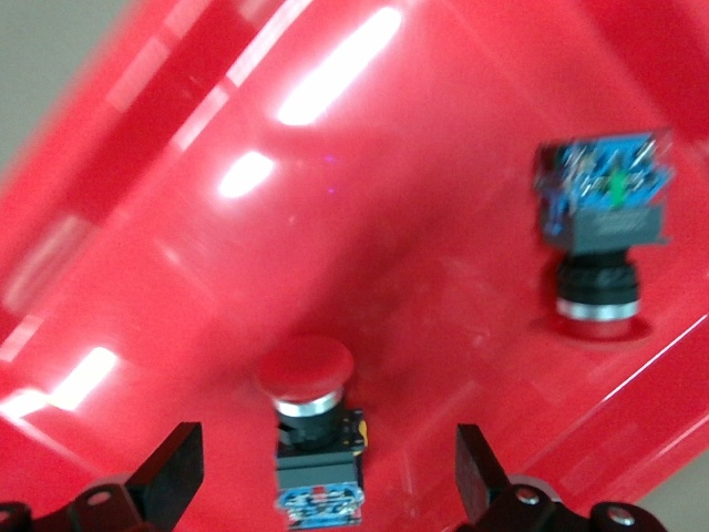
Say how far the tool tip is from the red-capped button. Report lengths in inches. 1.1
